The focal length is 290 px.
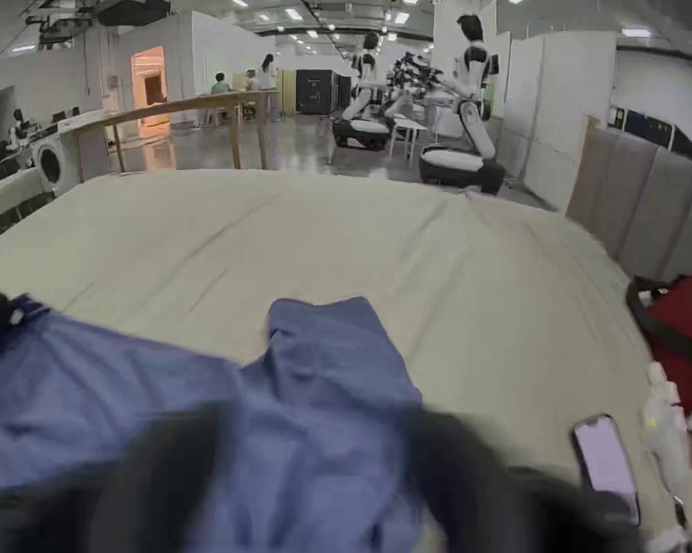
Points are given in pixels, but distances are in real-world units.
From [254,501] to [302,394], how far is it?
11.0 cm

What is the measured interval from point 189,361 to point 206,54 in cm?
789.1

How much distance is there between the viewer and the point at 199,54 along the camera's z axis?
481.5cm

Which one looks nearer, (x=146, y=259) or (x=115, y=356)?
(x=115, y=356)

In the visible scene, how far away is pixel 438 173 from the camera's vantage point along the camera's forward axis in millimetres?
2126

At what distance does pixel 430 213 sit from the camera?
2.218ft

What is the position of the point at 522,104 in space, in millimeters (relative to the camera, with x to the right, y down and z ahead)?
(2052, -1925, 2501)

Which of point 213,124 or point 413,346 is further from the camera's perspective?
point 213,124

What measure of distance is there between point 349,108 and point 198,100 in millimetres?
2335

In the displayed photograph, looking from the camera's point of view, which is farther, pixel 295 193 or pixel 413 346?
pixel 295 193

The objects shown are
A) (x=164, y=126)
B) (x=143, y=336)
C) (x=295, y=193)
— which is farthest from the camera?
(x=164, y=126)

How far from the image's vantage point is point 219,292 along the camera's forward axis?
377mm

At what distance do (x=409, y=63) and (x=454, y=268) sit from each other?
6.436 ft

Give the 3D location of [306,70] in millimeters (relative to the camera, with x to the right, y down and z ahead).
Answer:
(-910, -5566, 6416)

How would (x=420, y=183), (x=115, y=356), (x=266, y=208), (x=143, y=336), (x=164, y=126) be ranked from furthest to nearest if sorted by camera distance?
1. (x=164, y=126)
2. (x=420, y=183)
3. (x=266, y=208)
4. (x=143, y=336)
5. (x=115, y=356)

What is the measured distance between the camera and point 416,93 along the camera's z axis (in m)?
3.846

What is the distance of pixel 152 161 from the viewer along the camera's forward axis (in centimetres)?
330.9

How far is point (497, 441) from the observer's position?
23.0cm

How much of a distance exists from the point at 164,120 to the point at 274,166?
555.1 cm

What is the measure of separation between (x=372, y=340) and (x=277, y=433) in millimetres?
147

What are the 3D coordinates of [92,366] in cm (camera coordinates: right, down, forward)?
(-28.5, 10.4, 22.9)

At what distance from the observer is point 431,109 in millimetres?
3184

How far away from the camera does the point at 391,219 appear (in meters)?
0.623
